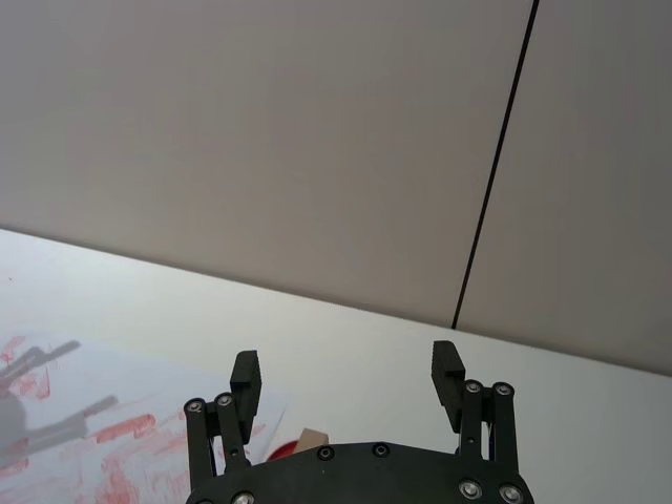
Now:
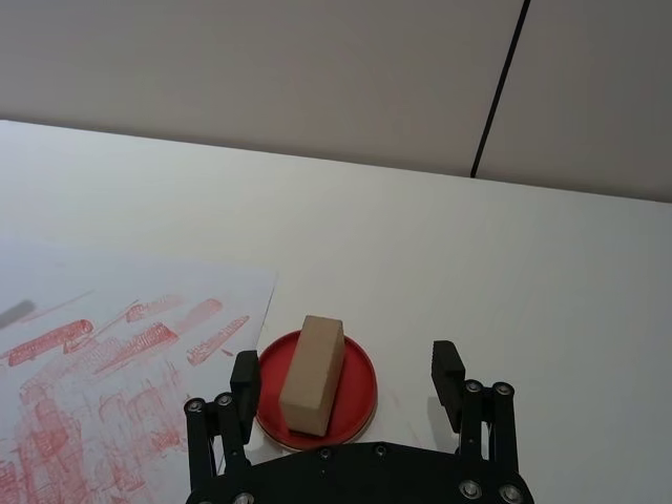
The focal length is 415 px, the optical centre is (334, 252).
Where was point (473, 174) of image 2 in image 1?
[453, 326]
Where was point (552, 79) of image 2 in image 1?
[503, 266]
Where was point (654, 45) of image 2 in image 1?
[568, 252]
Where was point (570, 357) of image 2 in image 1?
hidden
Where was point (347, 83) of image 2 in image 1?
[357, 254]
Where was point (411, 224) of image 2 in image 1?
[397, 363]
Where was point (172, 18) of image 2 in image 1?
[242, 204]
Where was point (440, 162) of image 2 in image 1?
[427, 314]
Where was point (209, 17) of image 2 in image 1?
[266, 205]
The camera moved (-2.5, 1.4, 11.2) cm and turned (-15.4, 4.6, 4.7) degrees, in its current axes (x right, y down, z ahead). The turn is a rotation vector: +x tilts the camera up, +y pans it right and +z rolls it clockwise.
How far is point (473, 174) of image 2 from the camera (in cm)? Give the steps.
Same point in image 1: (453, 326)
Lens distortion: small
With the camera's turn undone = (453, 326) rotated by (15.4, -4.6, -4.7) degrees = (418, 205)
Shift in x = 418 - 473 = -55 px
Pixels from centre = 418 - 334 = 84 px
Depth = (focal length × move right - pixels from centre × move ahead) / shift = (415 × (-2.5) - 84 × 11.2) / (-55) = (-1037.5 - 940.8) / (-55) = -1978.3 / (-55) = 36.0 cm
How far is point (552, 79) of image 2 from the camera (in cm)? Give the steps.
Same point in image 1: (503, 266)
Lens distortion: small
With the camera's turn undone = (503, 266) rotated by (15.4, -4.6, -4.7) degrees = (466, 141)
Shift in x = 466 - 552 = -86 px
Pixels from centre = 466 - 334 = 132 px
Depth = (focal length × move right - pixels from centre × move ahead) / shift = (415 × (-2.5) - 132 × 11.2) / (-86) = (-1037.5 - 1478.4) / (-86) = -2515.9 / (-86) = 29.3 cm
